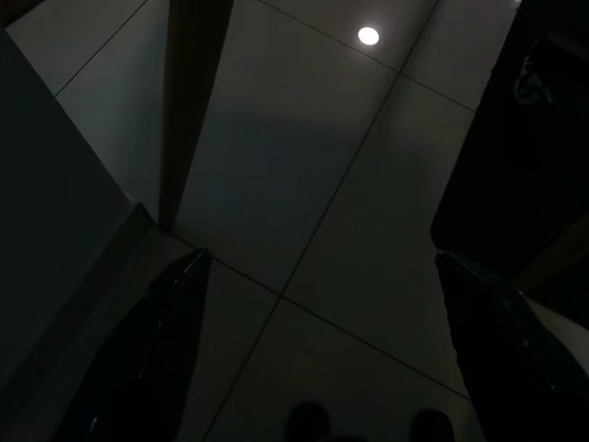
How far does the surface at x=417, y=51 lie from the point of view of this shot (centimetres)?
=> The camera is separated from the surface at x=417, y=51 by 90.4 cm.
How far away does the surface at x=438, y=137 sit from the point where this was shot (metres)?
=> The surface at x=438, y=137 has a depth from the camera of 0.847 m.
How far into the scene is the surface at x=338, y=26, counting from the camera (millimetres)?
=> The surface at x=338, y=26 appears at a camera distance of 906 mm.
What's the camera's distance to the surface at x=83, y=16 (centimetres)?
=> Looking through the camera, the surface at x=83, y=16 is about 84.3 cm away.
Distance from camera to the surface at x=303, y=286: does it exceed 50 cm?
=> Yes.
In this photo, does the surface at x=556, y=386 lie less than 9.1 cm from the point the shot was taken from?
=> Yes.
